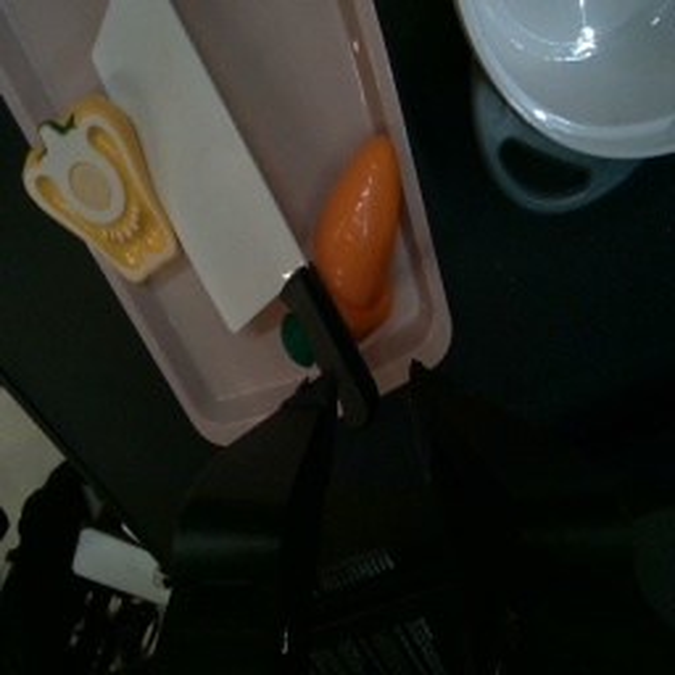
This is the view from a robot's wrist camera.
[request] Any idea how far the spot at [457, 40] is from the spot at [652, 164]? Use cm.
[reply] 9.1 cm
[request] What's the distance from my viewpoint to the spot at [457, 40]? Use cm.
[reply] 15.7 cm
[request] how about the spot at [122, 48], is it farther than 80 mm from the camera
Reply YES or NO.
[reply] YES
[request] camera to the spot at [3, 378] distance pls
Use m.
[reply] 0.240 m
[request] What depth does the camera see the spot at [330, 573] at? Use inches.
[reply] 11.4 in
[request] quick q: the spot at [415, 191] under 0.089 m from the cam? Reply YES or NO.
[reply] NO
